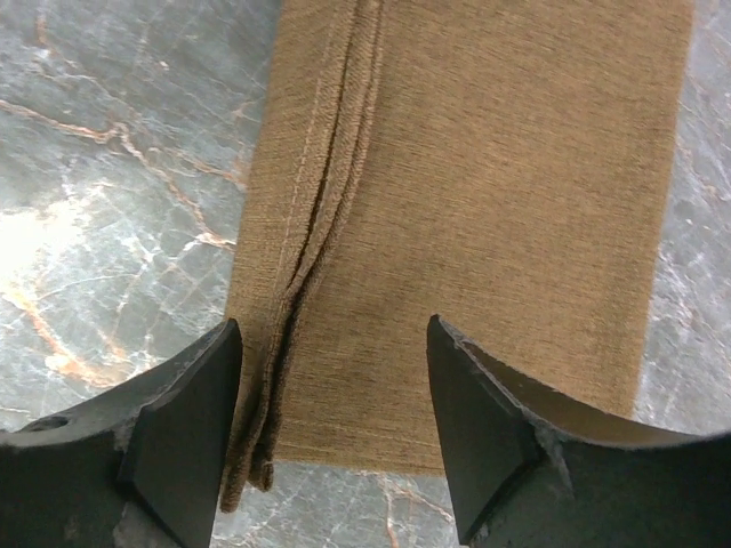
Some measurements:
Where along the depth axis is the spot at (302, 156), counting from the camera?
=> About 16.5 cm
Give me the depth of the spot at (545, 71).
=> About 22.2 cm
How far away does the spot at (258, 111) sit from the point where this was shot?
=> About 18.8 cm
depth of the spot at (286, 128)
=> About 17.1 cm
